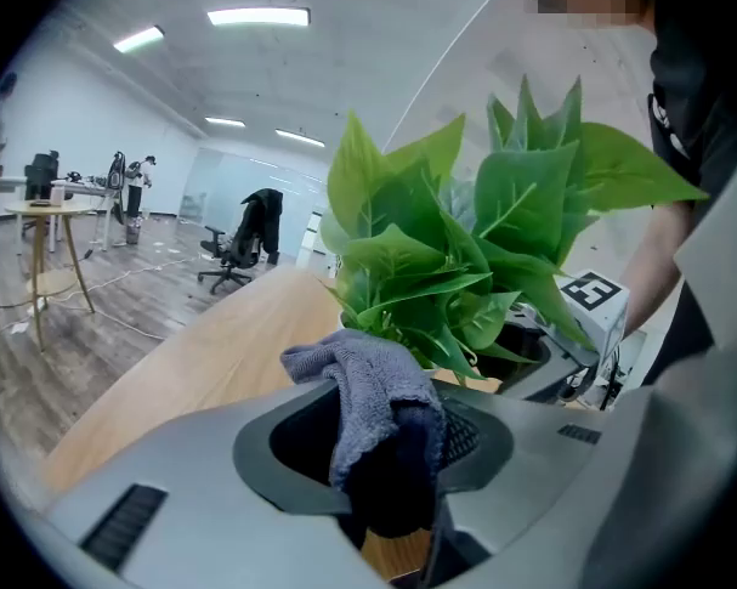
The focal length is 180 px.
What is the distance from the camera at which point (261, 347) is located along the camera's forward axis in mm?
231

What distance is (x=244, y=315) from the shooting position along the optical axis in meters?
0.280

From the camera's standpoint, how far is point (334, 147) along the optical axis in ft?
12.609

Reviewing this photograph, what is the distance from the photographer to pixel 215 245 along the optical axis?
1.454 metres

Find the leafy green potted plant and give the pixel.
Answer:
(469, 262)

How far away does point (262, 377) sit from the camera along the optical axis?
188 mm

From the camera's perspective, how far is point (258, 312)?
304mm

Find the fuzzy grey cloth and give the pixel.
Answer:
(361,372)

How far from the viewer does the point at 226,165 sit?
11.589ft
